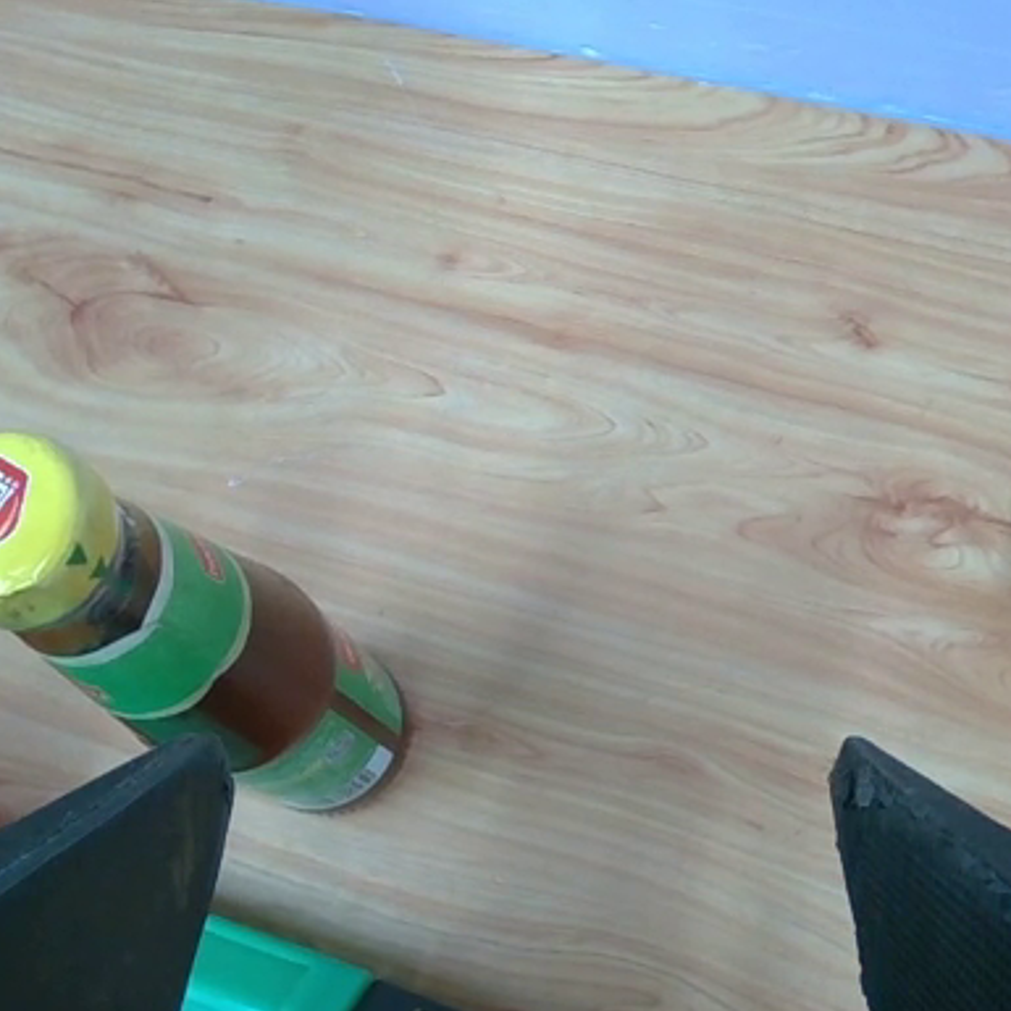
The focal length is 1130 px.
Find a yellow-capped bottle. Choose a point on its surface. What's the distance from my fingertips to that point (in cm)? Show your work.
Where the fingertips would meet: pixel (516, 763), depth ≈ 14.9 cm
Yellow-capped bottle: pixel (166, 623), depth ≈ 21.8 cm
Forward = object depth − fingertip depth = 21.8 − 14.9 = 6.9 cm
Right of the fingertips ≈ -7.0 cm
Down from the fingertips ≈ -1.8 cm
Straight-line distance = √(forward² + right² + down²) = √(6.9² + (-7.0)² + (-1.8)²) = 10.0 cm
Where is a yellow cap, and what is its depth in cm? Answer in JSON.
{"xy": [11, 510], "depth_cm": 18.5}
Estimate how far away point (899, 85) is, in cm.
39.8
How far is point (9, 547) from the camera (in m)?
0.18
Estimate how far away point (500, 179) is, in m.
0.42
